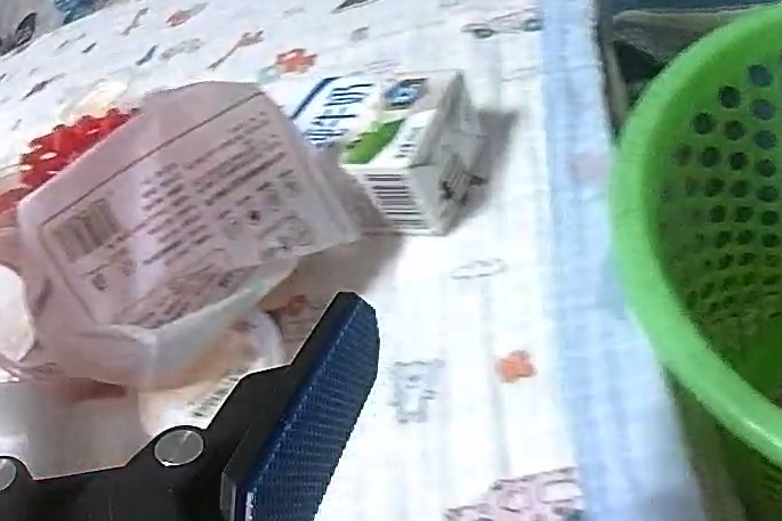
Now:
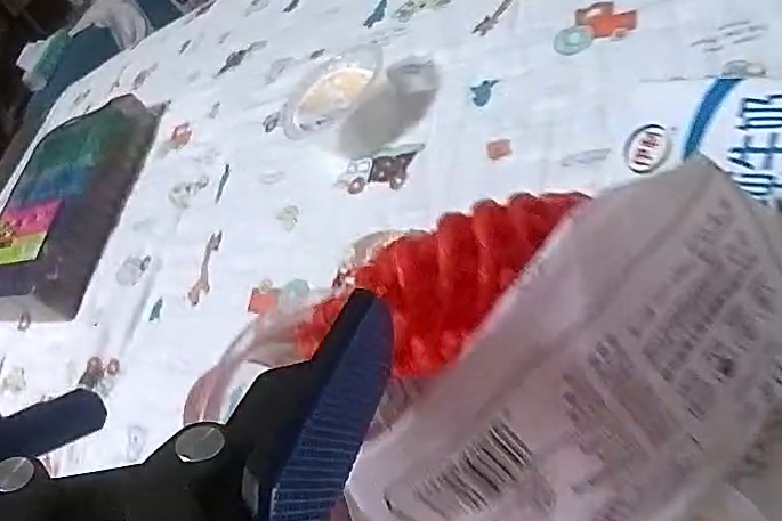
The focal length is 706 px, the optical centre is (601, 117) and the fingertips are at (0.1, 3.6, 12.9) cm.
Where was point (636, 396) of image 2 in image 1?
[185, 208]
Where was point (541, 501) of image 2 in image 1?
[127, 268]
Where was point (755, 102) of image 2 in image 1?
[340, 89]
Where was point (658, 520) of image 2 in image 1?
[201, 312]
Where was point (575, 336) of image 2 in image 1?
[149, 158]
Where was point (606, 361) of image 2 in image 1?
[167, 178]
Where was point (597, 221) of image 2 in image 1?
[172, 99]
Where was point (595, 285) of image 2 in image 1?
[167, 134]
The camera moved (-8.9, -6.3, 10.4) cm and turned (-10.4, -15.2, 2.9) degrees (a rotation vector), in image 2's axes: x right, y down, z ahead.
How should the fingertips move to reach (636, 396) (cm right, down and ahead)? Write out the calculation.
Match in image 1: (185, 208)
Lens distortion: noticeable, but triangulation still works here
With the camera's turn undone = (185, 208) rotated by (10.4, 15.2, -2.9) degrees = (412, 90)
Parallax in y = 90 − 396 = -306 px
Pixels from centre = 90 − 117 = -27 px
Depth = (focal length × move down − pixels from centre × move ahead) / parallax = (706 × (-6.3) − (-27) × 10.4) / (-306) = (-4447.8 − (-280.8)) / (-306) = -4167 / (-306) = 13.6 cm
Right of the camera ≈ 0.7 cm
Down from the camera ≈ 5.7 cm
From the fingertips = (right, down, depth) − fingertips = (0.7, 5.7, 13.6) − (0.1, 3.6, 12.9) = (0.6, 2.1, 0.7) cm
Is that point where the fingertips would close? no
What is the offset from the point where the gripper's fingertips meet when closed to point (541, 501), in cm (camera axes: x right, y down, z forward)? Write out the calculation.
Match in image 1: (127, 268)
Lens distortion: noticeable, but triangulation still works here
With the camera's turn undone = (127, 268) rotated by (10.4, 15.2, -2.9) degrees = (373, 143)
Parallax in y = 143 − 501 = -358 px
Pixels from centre = 143 − 117 = 26 px
Depth = (focal length × move down − pixels from centre × move ahead) / parallax = (706 × (-6.3) − 26 × 10.4) / (-358) = (-4447.8 − 270.4) / (-358) = -4718.2 / (-358) = 13.2 cm
Right of the camera ≈ -1.3 cm
Down from the camera ≈ 8.1 cm
From the fingertips = (right, down, depth) − fingertips = (-1.3, 8.1, 13.2) − (0.1, 3.6, 12.9) = (-1.4, 4.5, 0.3) cm
Is that point where the fingertips would close? no
